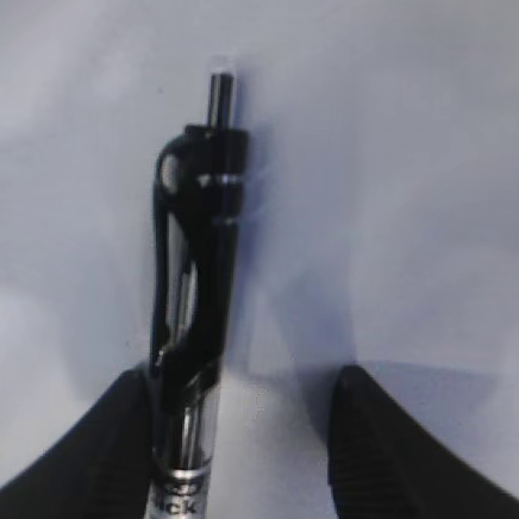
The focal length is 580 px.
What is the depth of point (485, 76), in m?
0.106
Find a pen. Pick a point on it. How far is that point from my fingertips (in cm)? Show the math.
Where the fingertips would meet: pixel (237, 385), depth ≈ 12.1 cm
Pen: pixel (199, 167), depth ≈ 10.3 cm
Ahead = object depth - fingertip depth = 10.3 - 12.1 = -1.8 cm
Right of the fingertips ≈ -0.6 cm
Down from the fingertips ≈ -4.2 cm
Total distance = √(ahead² + right² + down²) = √((-1.8)² + (-0.6)² + (-4.2)²) = 4.6 cm
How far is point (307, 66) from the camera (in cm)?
10.7
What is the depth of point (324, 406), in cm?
12.3
